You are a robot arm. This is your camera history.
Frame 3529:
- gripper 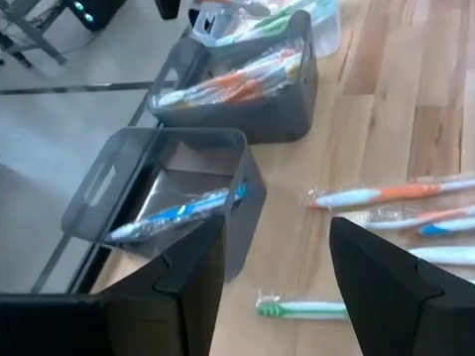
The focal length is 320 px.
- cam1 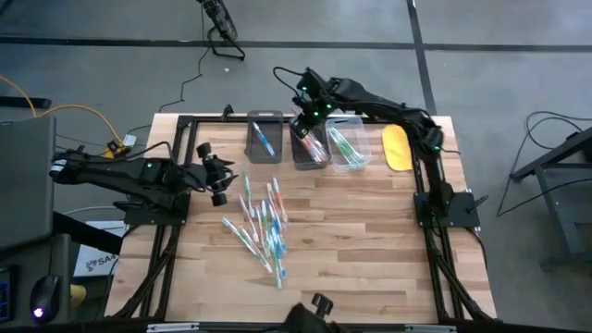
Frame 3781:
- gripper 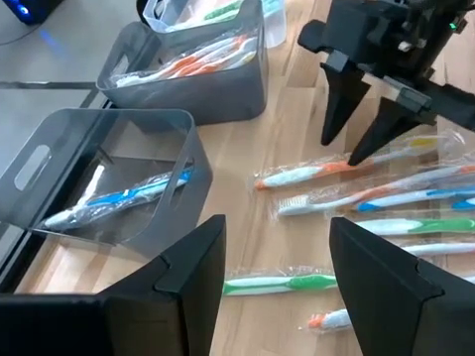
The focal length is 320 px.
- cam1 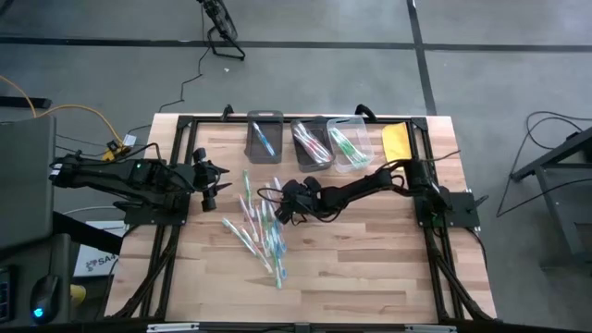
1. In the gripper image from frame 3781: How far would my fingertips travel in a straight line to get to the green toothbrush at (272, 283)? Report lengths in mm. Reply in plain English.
The distance from the fingertips to the green toothbrush at (272, 283) is 178 mm.
